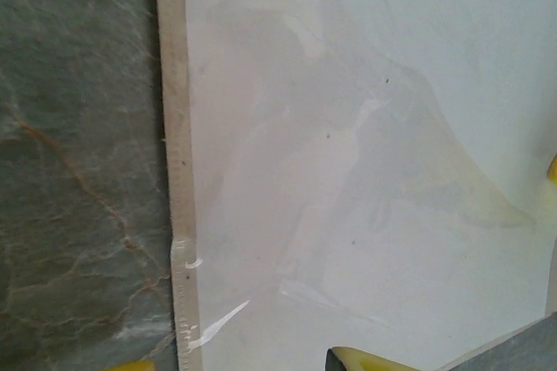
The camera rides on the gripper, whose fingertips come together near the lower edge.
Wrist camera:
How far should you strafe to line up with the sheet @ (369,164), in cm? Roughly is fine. Roughly 4 cm right.
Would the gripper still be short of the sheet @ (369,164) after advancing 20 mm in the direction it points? Yes
